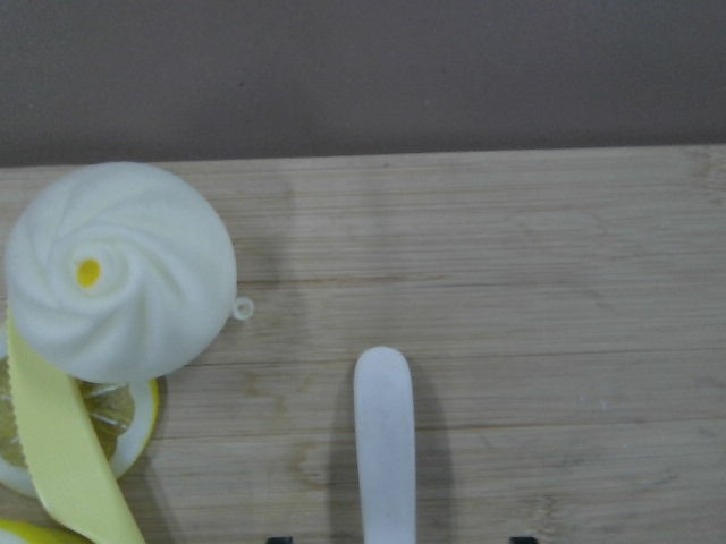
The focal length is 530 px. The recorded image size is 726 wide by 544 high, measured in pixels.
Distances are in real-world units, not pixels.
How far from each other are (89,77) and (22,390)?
10.1cm

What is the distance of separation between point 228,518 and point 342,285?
8.1 centimetres

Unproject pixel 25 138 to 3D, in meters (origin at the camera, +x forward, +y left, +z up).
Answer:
(0.174, 0.112, 0.045)

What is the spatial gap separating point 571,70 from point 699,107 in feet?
0.148

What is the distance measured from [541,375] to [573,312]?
22mm

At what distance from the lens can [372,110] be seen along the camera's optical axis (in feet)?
0.575

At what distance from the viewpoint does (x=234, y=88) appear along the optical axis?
175 mm

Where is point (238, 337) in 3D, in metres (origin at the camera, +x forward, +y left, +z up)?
(0.163, 0.039, -0.019)

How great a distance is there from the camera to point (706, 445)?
167mm

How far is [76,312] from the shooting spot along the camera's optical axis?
12.3cm

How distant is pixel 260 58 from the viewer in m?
0.174

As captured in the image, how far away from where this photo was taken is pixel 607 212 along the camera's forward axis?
164 mm

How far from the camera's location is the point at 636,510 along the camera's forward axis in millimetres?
168

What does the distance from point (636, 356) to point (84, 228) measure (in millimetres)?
162

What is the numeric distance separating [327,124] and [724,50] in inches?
5.34

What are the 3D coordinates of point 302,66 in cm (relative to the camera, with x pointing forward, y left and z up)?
(17.5, 2.0, 6.9)

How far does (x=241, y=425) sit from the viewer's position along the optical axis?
16.4cm

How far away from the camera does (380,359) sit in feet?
0.512
